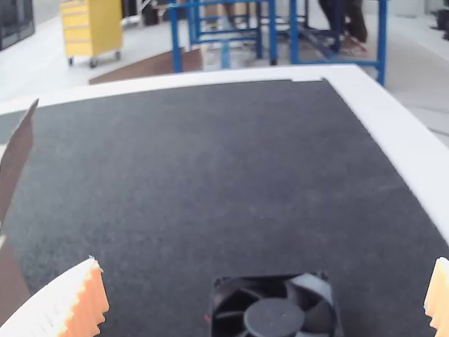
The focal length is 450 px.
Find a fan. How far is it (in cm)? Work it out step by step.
Position in the image: (274, 322)
Edges: (210, 329), (340, 322)
Span in the image = sqrt((340 - 210)^2 + (329 - 322)^2) = 130 px
Real span ≈ 9.3 cm
Distance = focal length * real span / span in the image = 450 * 9.3 / 130 = 32.2 cm
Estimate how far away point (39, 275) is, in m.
0.400
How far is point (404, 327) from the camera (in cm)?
33.6
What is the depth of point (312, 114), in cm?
75.9
